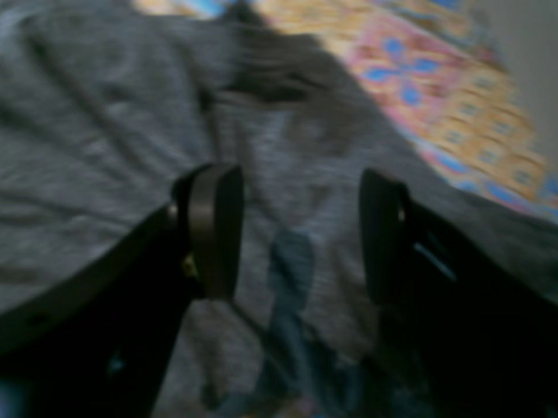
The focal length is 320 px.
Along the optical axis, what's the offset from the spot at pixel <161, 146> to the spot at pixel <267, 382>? around -0.037 m
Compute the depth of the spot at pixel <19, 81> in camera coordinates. around 0.233 m
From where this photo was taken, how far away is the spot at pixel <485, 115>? around 0.233 m
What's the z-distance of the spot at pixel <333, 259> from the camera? around 0.204 m
